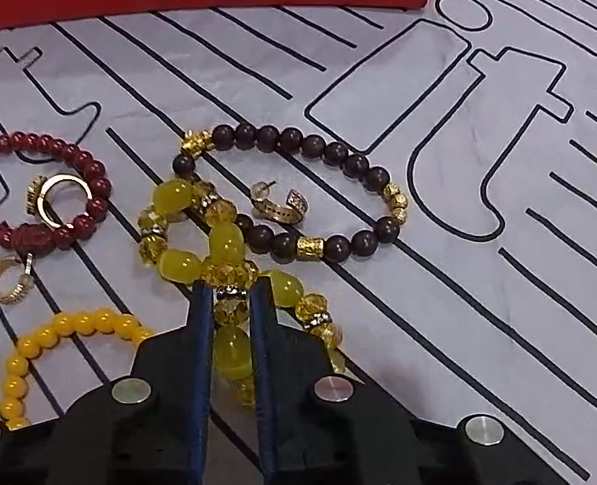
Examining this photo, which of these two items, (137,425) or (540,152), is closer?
(137,425)

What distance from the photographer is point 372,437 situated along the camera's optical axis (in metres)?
0.07

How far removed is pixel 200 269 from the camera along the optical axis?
0.454 feet

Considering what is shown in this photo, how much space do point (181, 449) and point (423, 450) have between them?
4.0 centimetres

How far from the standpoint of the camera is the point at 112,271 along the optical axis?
0.485 feet

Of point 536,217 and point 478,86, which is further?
point 478,86

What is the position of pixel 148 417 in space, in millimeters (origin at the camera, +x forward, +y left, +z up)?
(76, 24, -30)

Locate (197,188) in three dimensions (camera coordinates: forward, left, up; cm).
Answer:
(15.2, 3.2, 1.7)

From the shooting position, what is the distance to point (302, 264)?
14.5cm

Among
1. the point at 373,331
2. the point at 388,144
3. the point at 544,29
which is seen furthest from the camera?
the point at 544,29

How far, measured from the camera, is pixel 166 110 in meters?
0.17

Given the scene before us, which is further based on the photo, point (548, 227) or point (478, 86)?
point (478, 86)

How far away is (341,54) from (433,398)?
12.9cm

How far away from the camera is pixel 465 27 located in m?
0.18

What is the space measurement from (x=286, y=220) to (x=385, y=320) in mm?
42

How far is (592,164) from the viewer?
151mm

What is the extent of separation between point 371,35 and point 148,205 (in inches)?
4.36

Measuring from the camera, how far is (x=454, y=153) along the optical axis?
157 mm

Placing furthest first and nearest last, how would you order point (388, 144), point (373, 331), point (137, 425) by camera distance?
1. point (388, 144)
2. point (373, 331)
3. point (137, 425)

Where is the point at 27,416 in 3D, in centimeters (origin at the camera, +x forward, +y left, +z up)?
(12.8, 8.1, -5.7)

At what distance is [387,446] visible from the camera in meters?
0.07

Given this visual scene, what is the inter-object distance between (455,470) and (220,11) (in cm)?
19.7

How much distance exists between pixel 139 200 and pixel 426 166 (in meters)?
0.10
